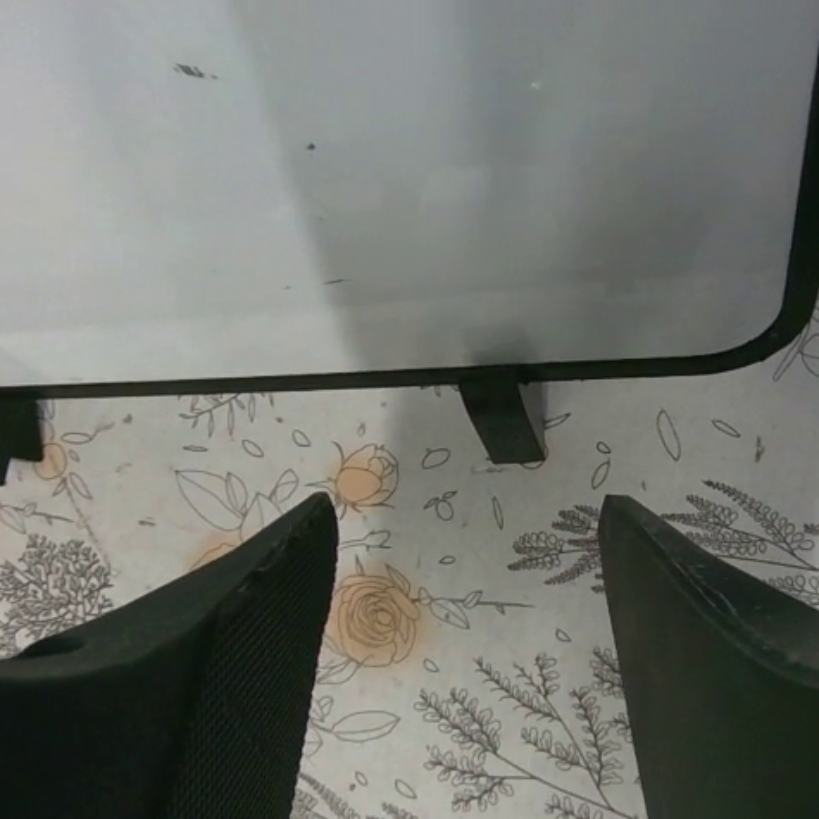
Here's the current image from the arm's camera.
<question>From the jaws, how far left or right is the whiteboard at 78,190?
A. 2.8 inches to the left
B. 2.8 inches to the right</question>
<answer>A</answer>
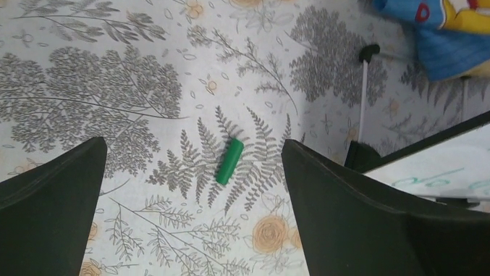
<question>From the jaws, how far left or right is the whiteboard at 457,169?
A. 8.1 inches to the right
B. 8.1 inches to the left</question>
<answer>A</answer>
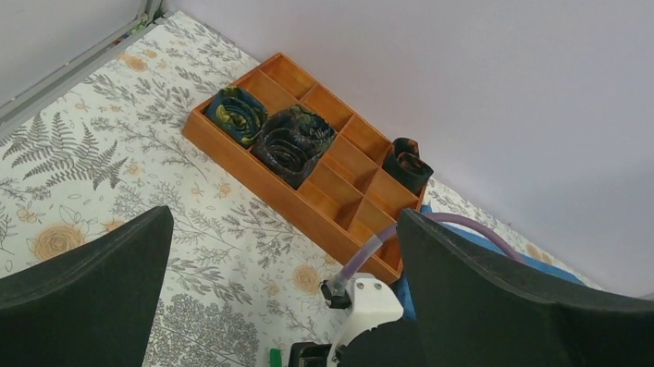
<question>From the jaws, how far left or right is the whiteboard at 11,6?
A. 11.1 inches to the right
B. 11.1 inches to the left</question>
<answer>B</answer>
